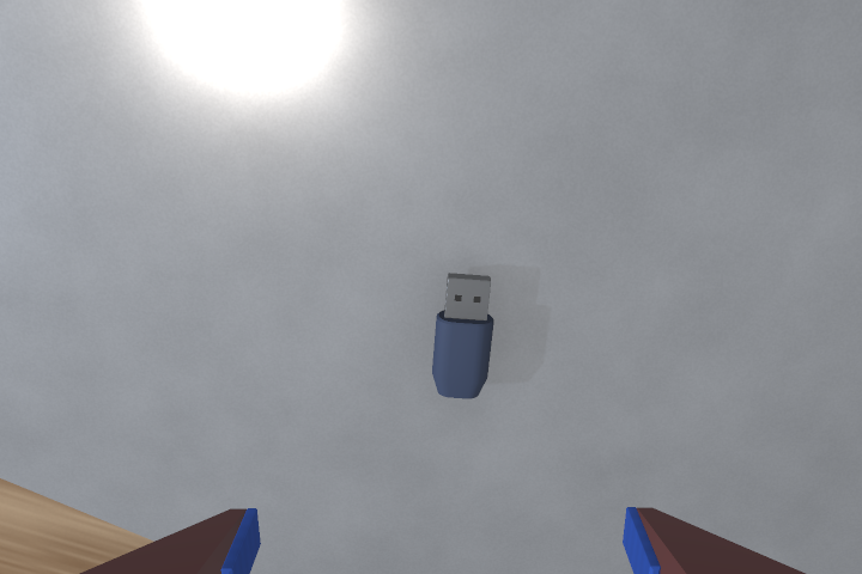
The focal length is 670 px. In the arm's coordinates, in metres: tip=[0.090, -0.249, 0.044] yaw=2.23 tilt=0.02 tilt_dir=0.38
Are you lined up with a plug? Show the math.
Plug: pixel (463, 337)
Spot straight below the gripper: (445, 346)
Error right in the picture ≈ 0.006 m
Error up in the picture ≈ 0.003 m
Picture right, in the arm's axes = (cos(yaw), sin(yaw)) = (cos(2.23), sin(2.23)) = (-0.612, 0.790)
Picture up, in the arm's axes = (-sin(yaw), cos(yaw)) = (-0.790, -0.612)
Move = error right × picture right + error up × picture up = 0.006 × (-0.612, 0.790) + 0.003 × (-0.790, -0.612) = (-0.006, 0.003) m
Target = tip + move = (0.090, -0.249) + (-0.006, 0.003) = (0.084, -0.246) m
Distance to move = √((-0.006)² + 0.003²) = 0.007 m
Lined up (within 0.02 m)? 0.007 < 0.02, so yes
